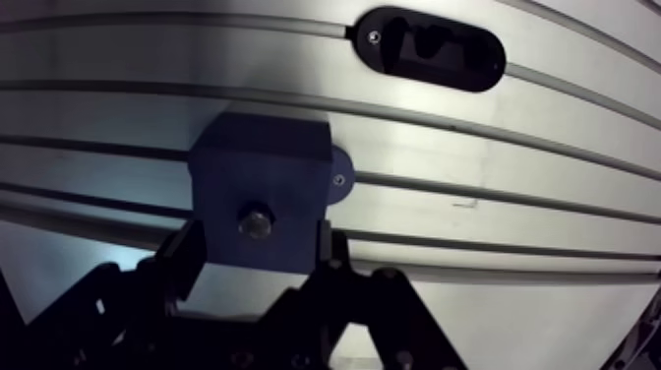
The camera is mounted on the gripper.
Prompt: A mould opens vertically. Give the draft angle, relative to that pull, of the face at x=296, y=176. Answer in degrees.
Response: 89

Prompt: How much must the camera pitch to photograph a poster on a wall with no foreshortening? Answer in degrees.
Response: 64

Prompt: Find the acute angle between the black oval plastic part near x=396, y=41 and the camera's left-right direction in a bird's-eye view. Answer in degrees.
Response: 9

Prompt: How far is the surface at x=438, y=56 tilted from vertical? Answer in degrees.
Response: 86

